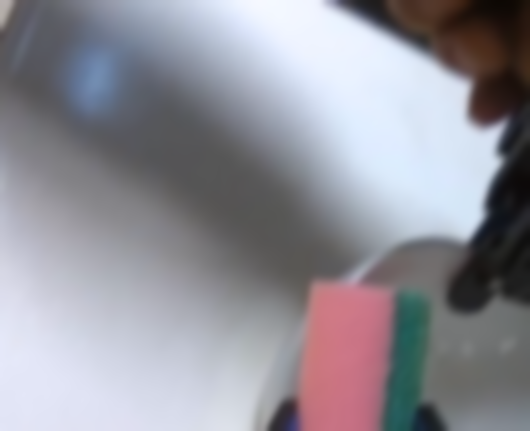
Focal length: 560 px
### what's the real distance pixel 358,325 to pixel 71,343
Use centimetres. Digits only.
16.7

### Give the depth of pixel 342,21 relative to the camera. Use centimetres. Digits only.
38.7

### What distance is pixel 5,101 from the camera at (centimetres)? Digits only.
26.3

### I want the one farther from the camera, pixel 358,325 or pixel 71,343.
pixel 71,343

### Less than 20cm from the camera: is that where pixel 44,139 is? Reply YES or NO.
NO

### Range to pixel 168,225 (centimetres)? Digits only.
28.7

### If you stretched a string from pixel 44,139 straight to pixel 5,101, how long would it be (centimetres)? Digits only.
3.0

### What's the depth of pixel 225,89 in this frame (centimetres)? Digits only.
32.6

